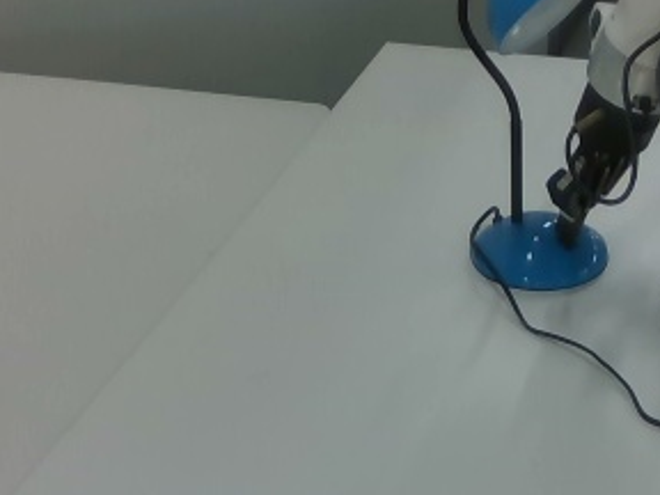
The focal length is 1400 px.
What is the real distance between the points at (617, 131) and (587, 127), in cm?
2.9
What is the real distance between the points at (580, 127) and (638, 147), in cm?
5.5
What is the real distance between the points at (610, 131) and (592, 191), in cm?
8.2
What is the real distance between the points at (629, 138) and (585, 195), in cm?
9.0
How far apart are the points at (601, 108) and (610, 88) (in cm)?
3.3
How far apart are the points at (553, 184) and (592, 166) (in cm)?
3.9
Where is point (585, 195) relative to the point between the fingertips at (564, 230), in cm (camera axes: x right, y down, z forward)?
1.2, -2.4, -6.1
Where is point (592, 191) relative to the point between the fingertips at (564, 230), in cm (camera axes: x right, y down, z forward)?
1.7, -2.7, -7.0
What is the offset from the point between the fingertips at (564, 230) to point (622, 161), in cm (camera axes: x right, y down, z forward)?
4.4, -5.4, -7.6
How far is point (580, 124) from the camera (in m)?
1.267
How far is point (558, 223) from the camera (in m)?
1.369
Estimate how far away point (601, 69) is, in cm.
121.3
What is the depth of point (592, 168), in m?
1.285
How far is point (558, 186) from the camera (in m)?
1.285
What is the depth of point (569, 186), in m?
1.284
